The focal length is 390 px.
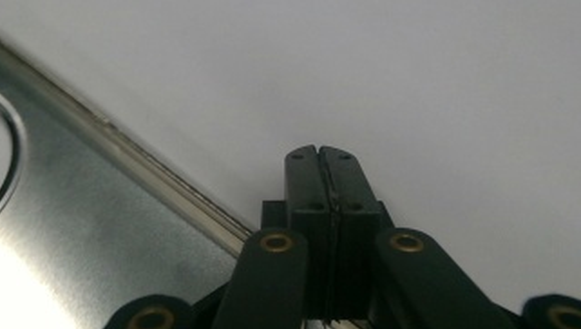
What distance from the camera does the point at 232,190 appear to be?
4.48 inches

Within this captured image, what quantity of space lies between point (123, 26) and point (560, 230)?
156 mm

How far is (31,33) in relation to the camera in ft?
0.420

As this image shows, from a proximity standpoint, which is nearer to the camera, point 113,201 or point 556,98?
point 113,201

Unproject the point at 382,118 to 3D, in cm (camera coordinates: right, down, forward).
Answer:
(3.0, -1.5, 13.0)

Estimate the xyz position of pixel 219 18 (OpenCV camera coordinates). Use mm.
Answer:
(-25, -52, 140)

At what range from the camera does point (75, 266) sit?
0.087 metres

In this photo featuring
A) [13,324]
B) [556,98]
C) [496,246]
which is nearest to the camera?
[13,324]

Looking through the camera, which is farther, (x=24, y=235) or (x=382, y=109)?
(x=382, y=109)

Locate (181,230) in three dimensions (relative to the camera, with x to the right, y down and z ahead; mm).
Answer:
(-26, 16, 93)

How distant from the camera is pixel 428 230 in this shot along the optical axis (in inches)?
4.56

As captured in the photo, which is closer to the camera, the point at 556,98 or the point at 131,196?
the point at 131,196

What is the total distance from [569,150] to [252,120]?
10.7 centimetres

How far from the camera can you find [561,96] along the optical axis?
0.468 ft

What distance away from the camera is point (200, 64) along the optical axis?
0.131 m

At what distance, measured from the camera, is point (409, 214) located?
4.61 inches

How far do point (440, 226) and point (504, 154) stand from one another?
3.6 cm

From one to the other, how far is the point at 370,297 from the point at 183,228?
0.150 ft

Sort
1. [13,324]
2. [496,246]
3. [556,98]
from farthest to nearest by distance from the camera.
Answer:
[556,98]
[496,246]
[13,324]

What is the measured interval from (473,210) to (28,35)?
0.154m

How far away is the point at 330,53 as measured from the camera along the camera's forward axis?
0.139 m

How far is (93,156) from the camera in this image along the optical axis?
98 mm

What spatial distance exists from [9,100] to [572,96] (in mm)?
181
